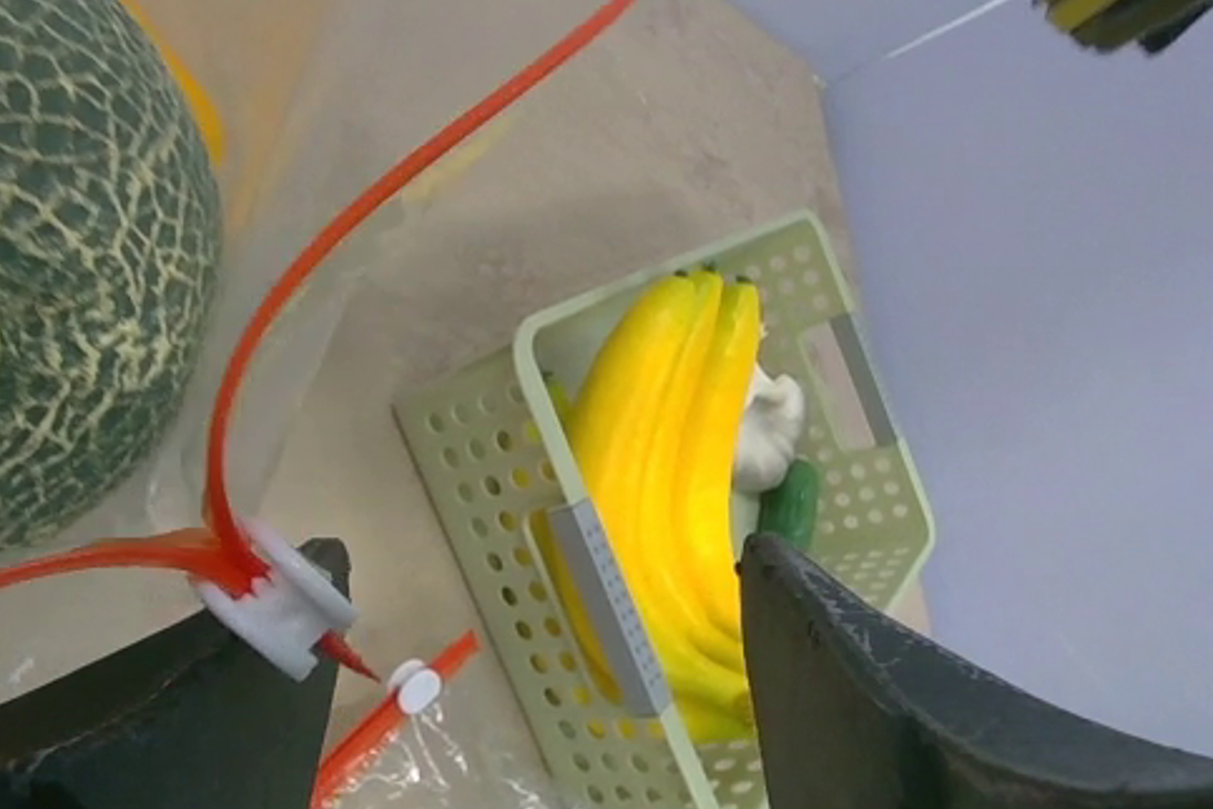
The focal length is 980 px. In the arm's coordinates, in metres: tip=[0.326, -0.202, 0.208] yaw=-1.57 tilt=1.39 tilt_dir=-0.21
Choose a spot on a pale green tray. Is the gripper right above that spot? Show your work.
Pale green tray: at (485, 435)
Where the gripper would land: (22, 700)
Offset right in the picture: about 0.114 m
Offset up in the picture: about 0.101 m
Picture right, in the arm's axes = (cos(yaw), sin(yaw)) = (cos(-1.57), sin(-1.57)) = (0.001, -1.000)
Picture up, in the arm's axes = (-sin(yaw), cos(yaw)) = (1.000, 0.001)
Move = offset right * picture right + offset up * picture up = 0.114 * (0.001, -1.000) + 0.101 * (1.000, 0.001) = (0.101, -0.114) m
Target = tip + move = (0.326, -0.202) + (0.101, -0.114) = (0.427, -0.316) m
Length of the move = sqrt(0.101^2 + (-0.114)^2) = 0.152 m
Lined up (within 0.02 m)? 0.152 >= 0.02, so no
